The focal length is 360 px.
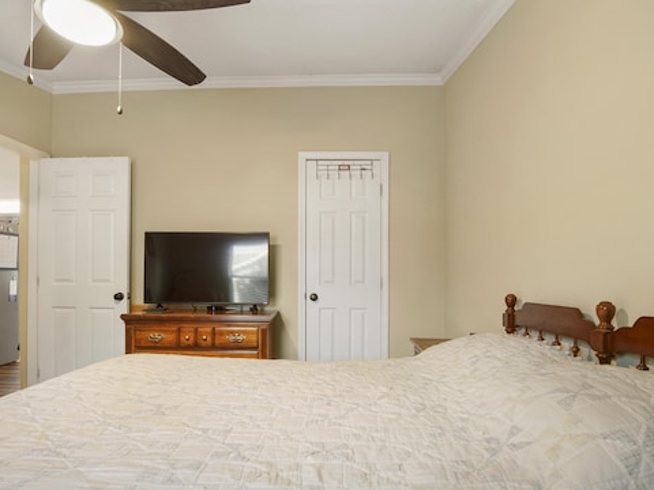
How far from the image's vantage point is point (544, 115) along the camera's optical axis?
1.78 metres

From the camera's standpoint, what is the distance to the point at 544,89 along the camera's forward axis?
1784mm

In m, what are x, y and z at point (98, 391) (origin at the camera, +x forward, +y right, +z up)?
(1.28, -0.83, -0.53)

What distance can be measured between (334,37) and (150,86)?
5.56 ft

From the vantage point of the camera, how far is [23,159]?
3.08 metres

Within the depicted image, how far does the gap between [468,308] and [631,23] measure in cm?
181

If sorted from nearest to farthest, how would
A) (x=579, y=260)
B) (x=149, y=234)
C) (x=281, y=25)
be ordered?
(x=579, y=260)
(x=281, y=25)
(x=149, y=234)

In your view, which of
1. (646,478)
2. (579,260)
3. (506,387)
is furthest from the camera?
(579,260)

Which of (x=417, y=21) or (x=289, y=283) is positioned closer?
(x=417, y=21)

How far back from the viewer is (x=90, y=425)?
1013 mm

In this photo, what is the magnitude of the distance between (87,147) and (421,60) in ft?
9.63

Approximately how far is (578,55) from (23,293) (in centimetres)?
415

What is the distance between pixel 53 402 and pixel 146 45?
170cm

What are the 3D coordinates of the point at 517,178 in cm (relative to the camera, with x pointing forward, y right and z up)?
(201, 102, 36)

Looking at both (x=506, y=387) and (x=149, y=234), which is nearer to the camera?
(x=506, y=387)

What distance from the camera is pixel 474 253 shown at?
8.34ft

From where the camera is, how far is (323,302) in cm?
309

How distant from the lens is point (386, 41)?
2.59 m

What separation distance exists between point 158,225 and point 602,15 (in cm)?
311

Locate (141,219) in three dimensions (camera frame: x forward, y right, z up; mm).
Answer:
(3110, -1629, 221)

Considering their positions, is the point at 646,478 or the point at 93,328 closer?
the point at 646,478

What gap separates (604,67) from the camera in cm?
143

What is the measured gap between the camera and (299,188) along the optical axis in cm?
309
